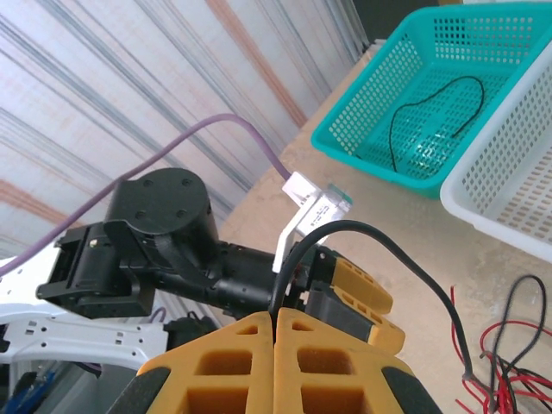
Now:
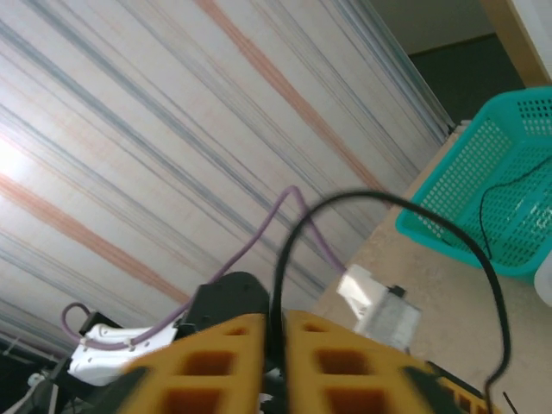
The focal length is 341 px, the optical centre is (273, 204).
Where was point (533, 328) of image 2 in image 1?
[427, 236]
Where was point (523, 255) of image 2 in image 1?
[425, 172]
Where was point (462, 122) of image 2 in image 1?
[376, 41]
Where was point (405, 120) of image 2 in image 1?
[323, 31]
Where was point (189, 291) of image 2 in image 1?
[75, 213]
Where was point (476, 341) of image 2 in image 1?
[378, 251]
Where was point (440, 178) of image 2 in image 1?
[356, 93]
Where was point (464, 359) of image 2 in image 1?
[367, 267]
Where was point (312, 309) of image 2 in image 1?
[220, 229]
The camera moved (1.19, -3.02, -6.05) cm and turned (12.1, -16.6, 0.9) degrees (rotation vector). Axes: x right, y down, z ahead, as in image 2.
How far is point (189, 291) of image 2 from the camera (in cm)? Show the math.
In image 1: (75, 213)
Lens distortion: small
Corrected for the turn = (75, 213) rotated by (-12.1, 16.6, -0.9) degrees = (188, 284)
Shift in y = 284 - 291 = -7 px, too small to triangulate
Depth by eye ≈ 80.5 cm
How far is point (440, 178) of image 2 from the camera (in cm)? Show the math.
In image 1: (356, 93)
Lens distortion: small
Corrected for the turn = (356, 93) rotated by (-12.1, 16.6, -0.9) degrees = (464, 158)
Shift in x = 464 - 440 = 24 px
Pixels from centre = 464 - 273 = 191 px
Depth = (focal length * move right - pixels from centre * move ahead) / shift = (341 * 1.19 - 191 * (-6.05)) / 24 = (405.79 - (-1155.55)) / 24 = 1561.34 / 24 = 65.1 cm
